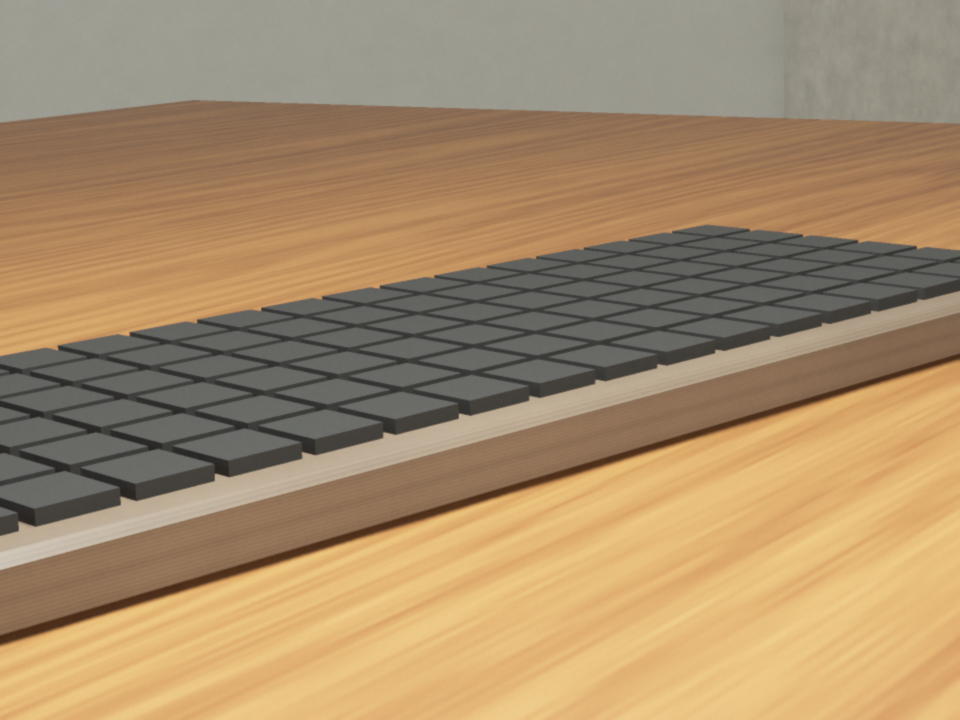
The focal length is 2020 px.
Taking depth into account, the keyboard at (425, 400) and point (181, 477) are 62 mm apart.
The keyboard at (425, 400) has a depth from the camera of 381 mm.
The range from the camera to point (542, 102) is 4298 mm.
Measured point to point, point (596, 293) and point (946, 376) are 85 mm apart.
